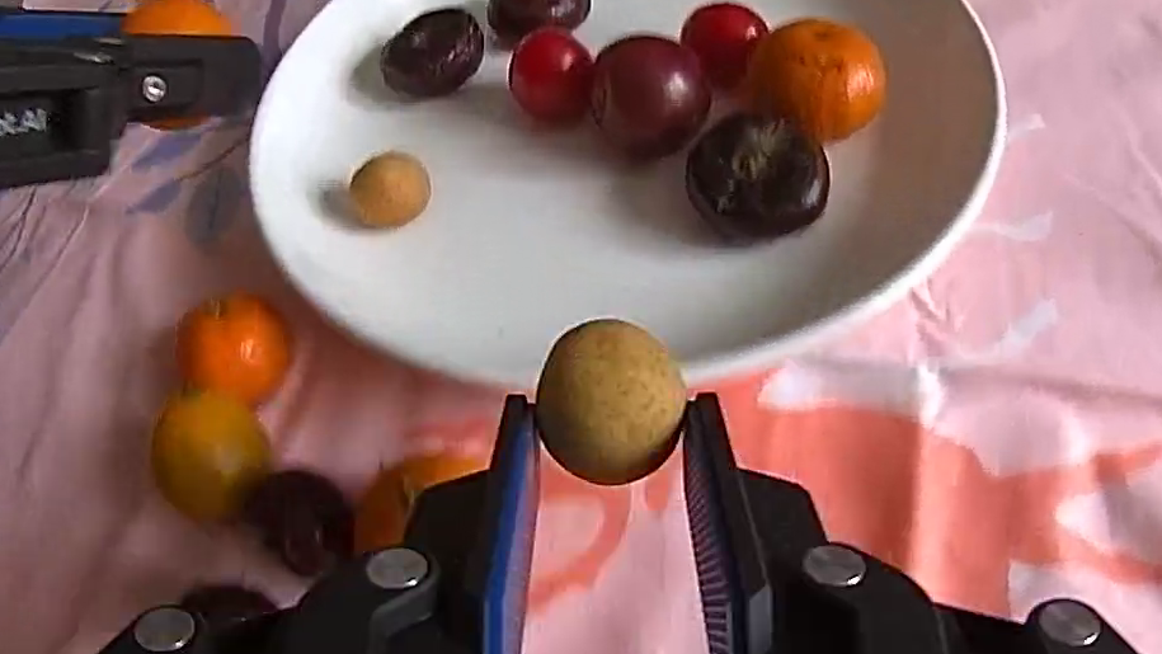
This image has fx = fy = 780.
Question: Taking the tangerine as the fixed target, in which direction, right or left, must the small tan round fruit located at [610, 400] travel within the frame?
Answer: right

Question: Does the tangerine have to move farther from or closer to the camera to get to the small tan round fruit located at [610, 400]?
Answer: closer

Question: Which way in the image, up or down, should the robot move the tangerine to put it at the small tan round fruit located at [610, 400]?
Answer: down

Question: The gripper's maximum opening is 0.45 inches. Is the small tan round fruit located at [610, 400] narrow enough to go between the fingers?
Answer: nope

